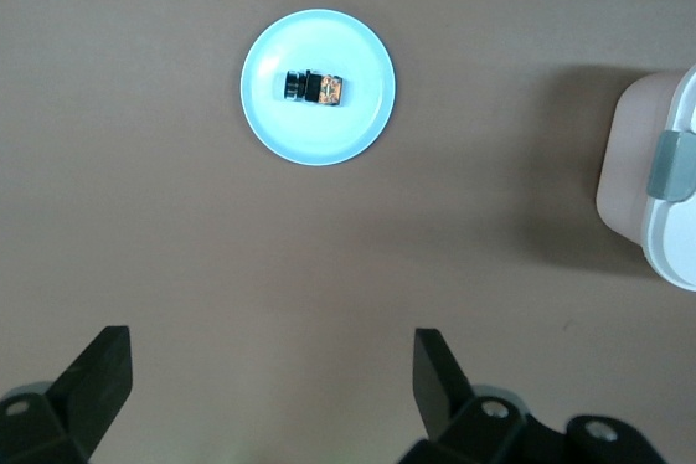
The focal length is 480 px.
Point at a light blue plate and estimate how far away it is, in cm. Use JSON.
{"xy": [316, 137], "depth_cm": 59.9}
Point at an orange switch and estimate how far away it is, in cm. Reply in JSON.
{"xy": [316, 88], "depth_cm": 56.1}
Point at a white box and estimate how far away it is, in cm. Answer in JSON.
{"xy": [633, 181], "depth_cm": 50.7}
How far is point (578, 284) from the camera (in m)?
0.624
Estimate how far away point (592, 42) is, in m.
0.574
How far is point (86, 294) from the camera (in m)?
0.649
